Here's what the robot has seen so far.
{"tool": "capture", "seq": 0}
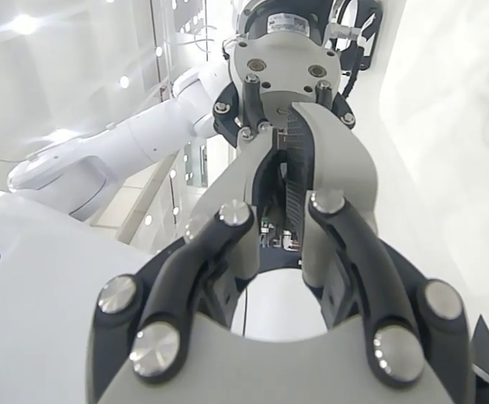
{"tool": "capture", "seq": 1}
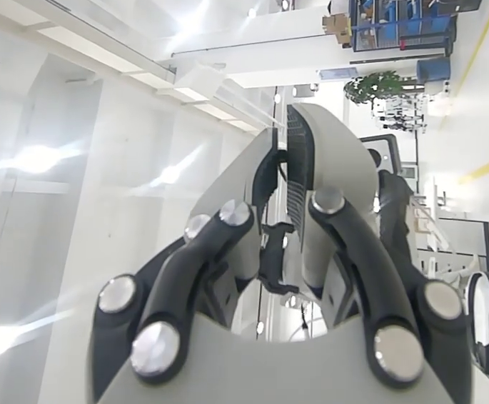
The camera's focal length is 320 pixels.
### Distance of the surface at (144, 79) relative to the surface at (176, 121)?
1001 millimeters

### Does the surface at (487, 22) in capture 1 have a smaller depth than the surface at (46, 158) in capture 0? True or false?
false

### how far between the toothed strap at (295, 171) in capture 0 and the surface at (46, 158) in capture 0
514 millimeters

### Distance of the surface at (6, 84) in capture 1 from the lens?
3445 millimeters

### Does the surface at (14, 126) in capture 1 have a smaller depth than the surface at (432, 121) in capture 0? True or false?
false

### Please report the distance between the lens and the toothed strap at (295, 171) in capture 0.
116 millimeters

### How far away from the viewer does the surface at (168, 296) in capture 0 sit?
76 millimeters

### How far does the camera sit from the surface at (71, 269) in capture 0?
401 millimeters

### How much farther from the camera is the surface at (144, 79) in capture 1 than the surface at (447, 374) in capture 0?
4555 millimeters

